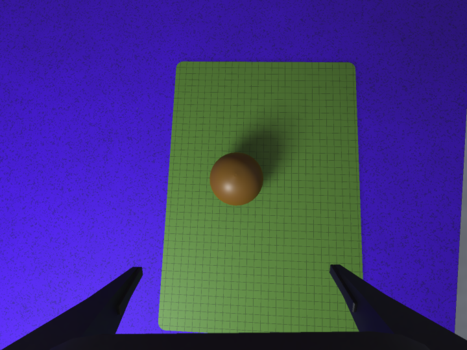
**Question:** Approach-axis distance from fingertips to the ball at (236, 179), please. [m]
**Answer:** About 0.16 meters.

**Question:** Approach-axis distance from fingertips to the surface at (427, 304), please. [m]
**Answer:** About 0.15 meters.

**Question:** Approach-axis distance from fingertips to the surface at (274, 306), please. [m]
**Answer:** About 0.15 meters.

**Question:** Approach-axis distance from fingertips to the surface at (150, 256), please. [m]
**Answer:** About 0.19 meters.

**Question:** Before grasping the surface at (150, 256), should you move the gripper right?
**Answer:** No.

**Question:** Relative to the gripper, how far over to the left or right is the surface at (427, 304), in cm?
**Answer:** 24 centimeters to the right.

